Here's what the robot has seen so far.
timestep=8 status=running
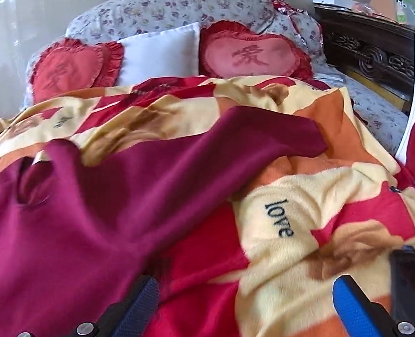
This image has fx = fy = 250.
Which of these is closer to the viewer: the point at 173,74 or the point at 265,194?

point at 265,194

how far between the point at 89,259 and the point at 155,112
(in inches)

10.0

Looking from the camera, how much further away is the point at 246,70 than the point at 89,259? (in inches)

22.7

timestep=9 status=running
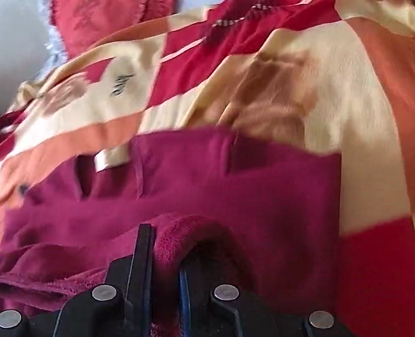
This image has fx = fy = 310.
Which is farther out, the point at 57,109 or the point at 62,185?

point at 57,109

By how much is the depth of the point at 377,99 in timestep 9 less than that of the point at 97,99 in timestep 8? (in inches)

12.6

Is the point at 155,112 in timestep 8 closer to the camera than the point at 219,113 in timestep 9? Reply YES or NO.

NO

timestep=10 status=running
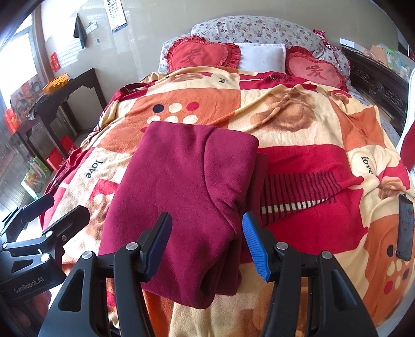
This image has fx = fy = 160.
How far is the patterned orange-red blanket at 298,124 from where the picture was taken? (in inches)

11.4

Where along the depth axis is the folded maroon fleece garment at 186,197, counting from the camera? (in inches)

6.9

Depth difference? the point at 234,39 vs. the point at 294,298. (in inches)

25.9

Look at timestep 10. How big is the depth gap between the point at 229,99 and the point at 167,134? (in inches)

4.5

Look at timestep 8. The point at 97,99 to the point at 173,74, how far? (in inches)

12.4

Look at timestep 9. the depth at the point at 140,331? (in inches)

2.7

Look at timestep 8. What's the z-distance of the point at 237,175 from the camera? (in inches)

11.5

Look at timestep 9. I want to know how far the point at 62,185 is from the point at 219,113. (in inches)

8.6

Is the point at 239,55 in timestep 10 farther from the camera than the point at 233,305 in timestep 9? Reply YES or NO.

YES

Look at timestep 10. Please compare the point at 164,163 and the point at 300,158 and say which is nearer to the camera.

point at 164,163

